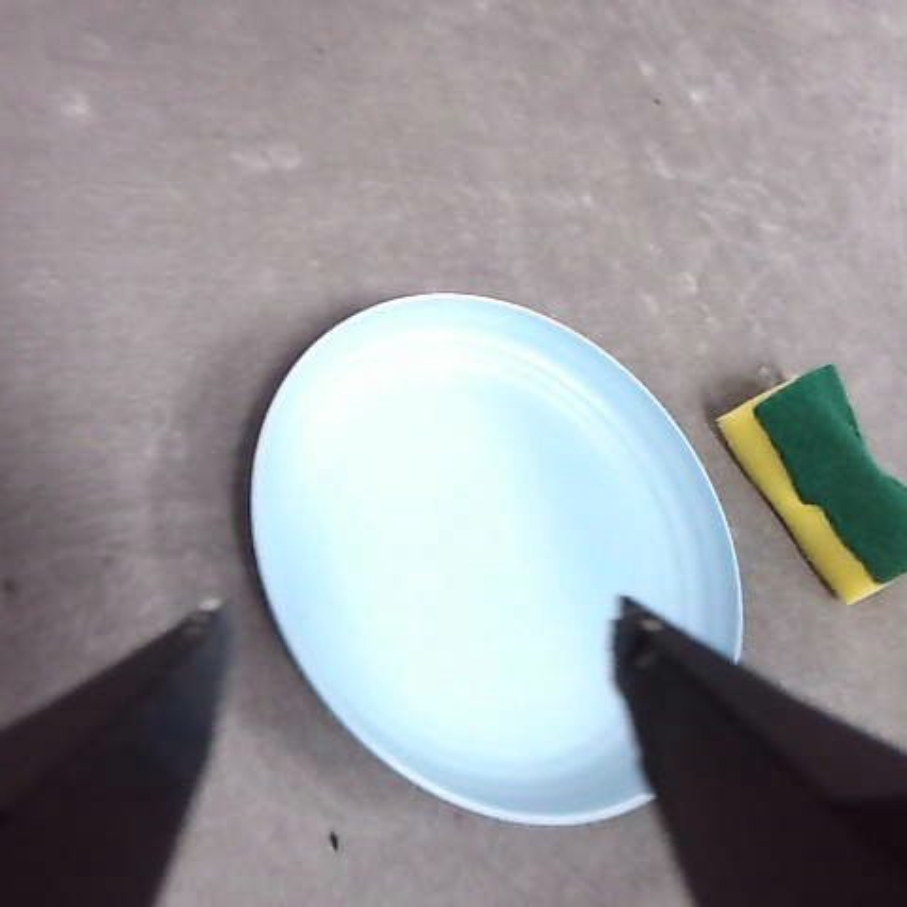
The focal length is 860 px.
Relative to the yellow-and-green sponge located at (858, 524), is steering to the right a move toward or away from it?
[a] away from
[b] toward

[b]

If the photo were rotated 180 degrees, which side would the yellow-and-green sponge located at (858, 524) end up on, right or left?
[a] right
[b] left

[b]

